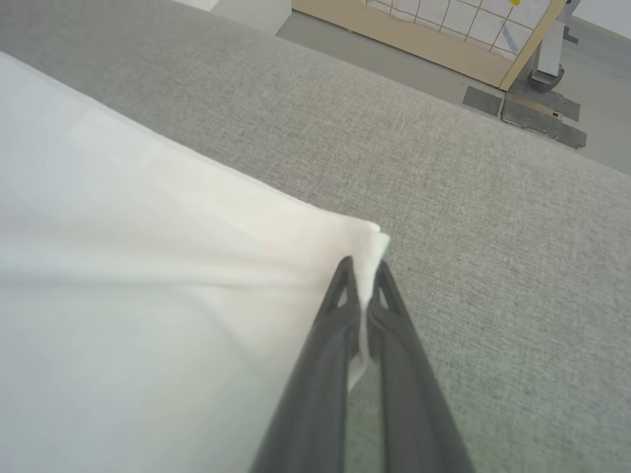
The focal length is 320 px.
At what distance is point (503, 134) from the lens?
15.6cm

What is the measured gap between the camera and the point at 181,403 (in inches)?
4.01

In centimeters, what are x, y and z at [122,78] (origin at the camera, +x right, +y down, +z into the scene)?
(-8.9, -7.3, 15.7)

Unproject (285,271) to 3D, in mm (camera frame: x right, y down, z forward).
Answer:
(-10, 13, 117)

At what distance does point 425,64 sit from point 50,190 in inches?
26.73

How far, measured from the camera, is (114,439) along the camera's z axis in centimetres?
9.7

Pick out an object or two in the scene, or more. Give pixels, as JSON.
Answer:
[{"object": "garment", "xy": [369, 240]}]

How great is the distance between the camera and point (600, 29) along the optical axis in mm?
566

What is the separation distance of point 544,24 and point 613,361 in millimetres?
584

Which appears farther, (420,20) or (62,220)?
(420,20)

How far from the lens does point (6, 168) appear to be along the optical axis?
136mm

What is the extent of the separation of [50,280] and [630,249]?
230 millimetres

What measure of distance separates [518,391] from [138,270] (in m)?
0.138

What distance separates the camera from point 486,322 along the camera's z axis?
11.3 cm

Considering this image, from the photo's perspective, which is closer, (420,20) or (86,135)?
(86,135)

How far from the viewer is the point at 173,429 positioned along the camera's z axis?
3.89 inches

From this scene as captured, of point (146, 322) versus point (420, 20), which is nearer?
point (146, 322)

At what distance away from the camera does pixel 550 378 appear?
0.106 metres
